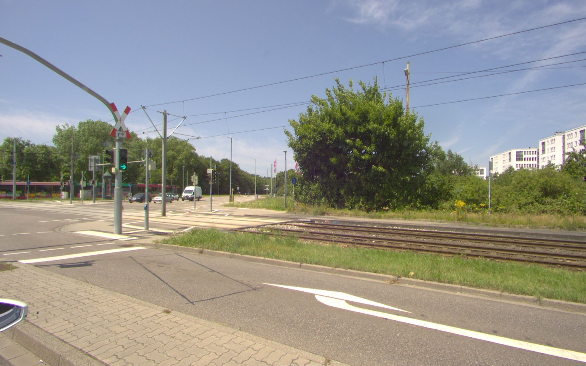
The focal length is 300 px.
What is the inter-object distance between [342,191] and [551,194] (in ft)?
44.2

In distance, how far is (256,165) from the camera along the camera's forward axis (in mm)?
65738

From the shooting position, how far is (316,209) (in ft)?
79.9

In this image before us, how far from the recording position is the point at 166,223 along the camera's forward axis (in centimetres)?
1583

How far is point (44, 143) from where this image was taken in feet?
224

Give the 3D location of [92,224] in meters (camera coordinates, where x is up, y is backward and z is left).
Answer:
(-1.66, -14.57, 9.74)

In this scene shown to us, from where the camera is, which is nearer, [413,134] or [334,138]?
[413,134]

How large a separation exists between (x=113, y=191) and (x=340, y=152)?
192 feet

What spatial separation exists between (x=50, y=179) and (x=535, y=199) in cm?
9137

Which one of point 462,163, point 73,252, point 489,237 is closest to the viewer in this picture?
point 73,252

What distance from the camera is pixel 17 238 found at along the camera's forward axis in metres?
9.43

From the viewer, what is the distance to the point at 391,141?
70.7 ft

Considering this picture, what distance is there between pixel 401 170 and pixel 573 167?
20396mm

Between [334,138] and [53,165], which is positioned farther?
[53,165]

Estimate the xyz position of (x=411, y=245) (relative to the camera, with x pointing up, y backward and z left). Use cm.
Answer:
(-195, -1069, -421)

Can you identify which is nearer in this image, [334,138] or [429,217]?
[429,217]

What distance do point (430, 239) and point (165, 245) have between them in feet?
32.7

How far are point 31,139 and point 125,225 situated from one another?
76.6 m

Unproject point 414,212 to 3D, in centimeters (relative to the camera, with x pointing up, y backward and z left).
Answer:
(-165, -2125, -855)

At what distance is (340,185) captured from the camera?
25.2 m

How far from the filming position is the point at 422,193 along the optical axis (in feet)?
69.6

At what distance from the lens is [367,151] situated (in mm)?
22317

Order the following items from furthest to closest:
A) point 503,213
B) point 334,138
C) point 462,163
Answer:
point 462,163, point 334,138, point 503,213
